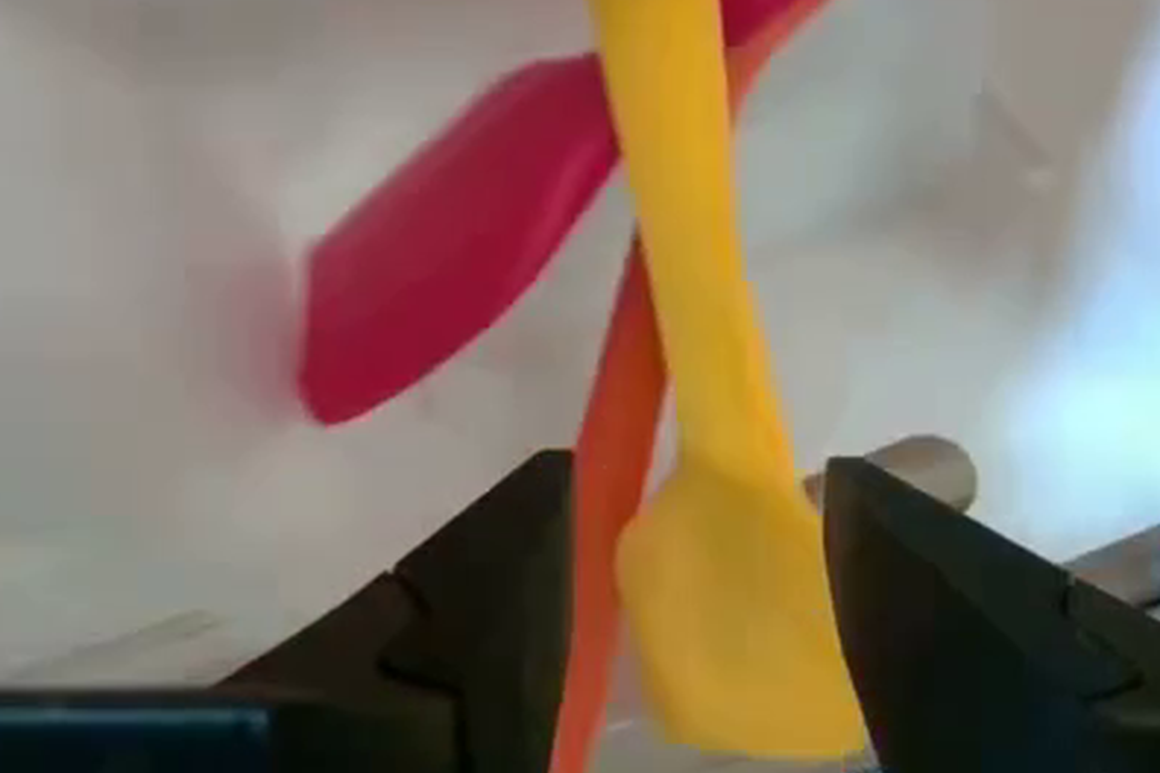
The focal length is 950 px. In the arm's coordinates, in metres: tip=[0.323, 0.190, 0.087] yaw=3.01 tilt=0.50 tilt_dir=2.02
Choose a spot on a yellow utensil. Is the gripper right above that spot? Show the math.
Yellow utensil: pixel (692, 399)
Spot straight below the gripper: (649, 399)
Error right in the picture ≈ 0.005 m
Error up in the picture ≈ 0.003 m
Picture right, in the arm's axes = (cos(yaw), sin(yaw)) = (cos(3.01), sin(3.01)) = (-0.991, 0.131)
Picture up, in the arm's axes = (-sin(yaw), cos(yaw)) = (-0.131, -0.991)
Move = error right × picture right + error up × picture up = 0.005 × (-0.991, 0.131) + 0.003 × (-0.131, -0.991) = (-0.005, -0.002) m
Target = tip + move = (0.323, 0.190) + (-0.005, -0.002) = (0.318, 0.188) m
Length of the move = √((-0.005)² + (-0.002)²) = 0.005 m
Lined up (within 0.02 m)? 0.005 < 0.02, so yes
